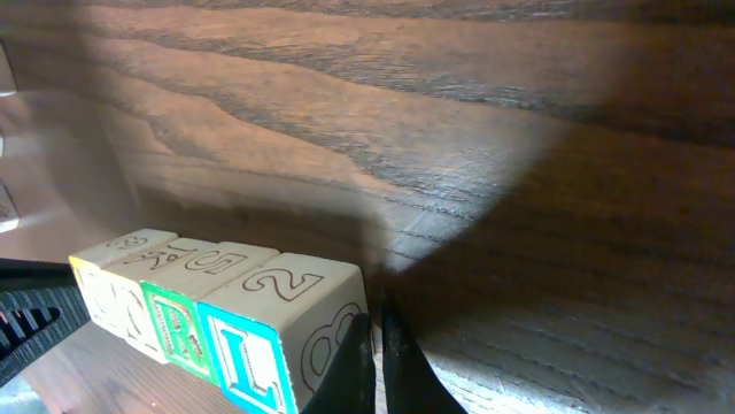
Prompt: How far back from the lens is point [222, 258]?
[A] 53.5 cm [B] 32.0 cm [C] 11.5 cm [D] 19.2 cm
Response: [C]

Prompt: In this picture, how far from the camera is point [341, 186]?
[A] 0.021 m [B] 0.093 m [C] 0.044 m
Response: [B]

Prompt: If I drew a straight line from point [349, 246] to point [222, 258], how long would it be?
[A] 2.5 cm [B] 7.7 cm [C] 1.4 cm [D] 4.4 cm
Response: [D]

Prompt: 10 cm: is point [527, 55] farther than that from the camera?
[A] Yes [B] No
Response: [B]

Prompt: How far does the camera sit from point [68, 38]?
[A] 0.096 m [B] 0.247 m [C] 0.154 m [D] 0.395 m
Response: [C]

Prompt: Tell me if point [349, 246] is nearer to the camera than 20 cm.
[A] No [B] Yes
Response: [B]

